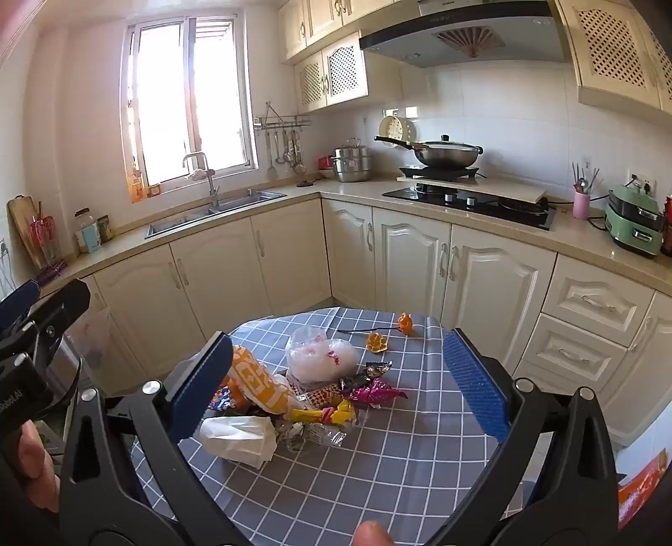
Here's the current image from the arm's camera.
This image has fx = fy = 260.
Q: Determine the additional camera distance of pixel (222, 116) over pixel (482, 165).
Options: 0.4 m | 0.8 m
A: 0.4 m
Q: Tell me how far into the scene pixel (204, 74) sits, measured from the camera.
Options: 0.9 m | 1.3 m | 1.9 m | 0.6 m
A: 1.3 m
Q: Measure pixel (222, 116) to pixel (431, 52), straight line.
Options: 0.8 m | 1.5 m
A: 1.5 m
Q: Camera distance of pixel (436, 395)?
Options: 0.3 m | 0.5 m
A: 0.3 m
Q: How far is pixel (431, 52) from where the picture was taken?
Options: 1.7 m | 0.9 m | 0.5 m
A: 0.9 m
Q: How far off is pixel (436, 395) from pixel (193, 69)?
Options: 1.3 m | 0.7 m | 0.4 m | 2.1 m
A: 2.1 m
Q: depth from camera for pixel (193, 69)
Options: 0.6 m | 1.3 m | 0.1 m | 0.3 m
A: 1.3 m
